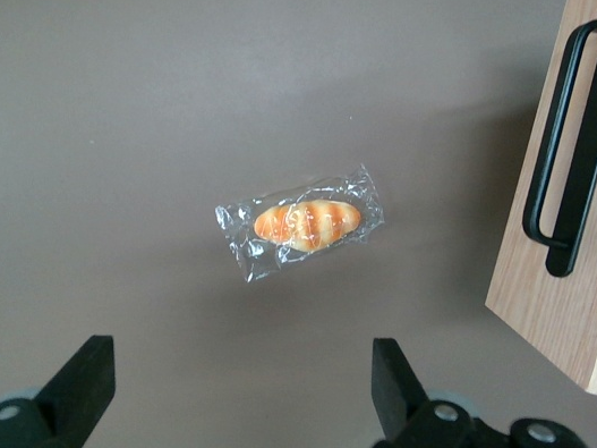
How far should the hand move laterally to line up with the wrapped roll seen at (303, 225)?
right 50 millimeters

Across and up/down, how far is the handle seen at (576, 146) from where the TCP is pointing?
right 242 millimeters, up 50 millimeters

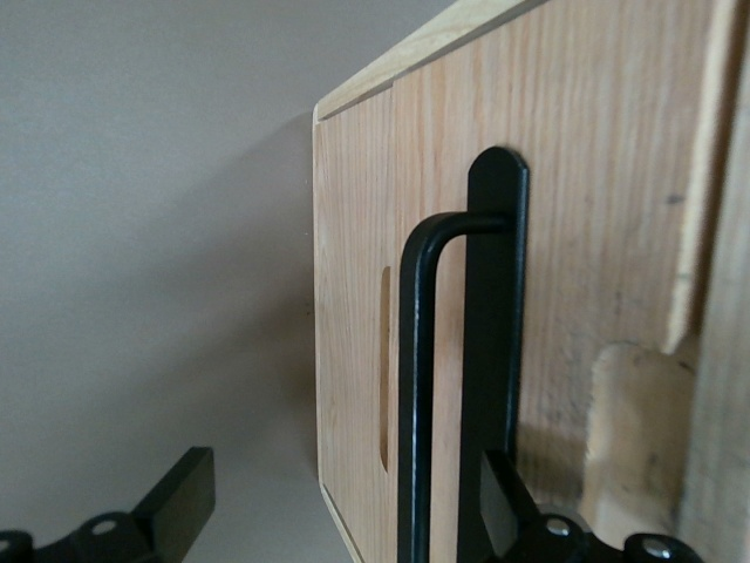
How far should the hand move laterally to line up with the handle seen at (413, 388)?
right 23 millimeters

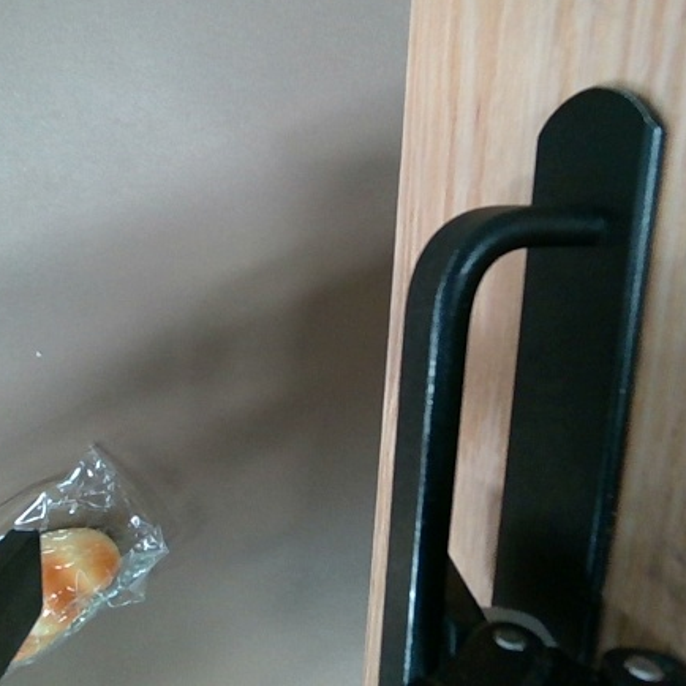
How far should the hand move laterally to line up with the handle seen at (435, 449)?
right 41 millimeters

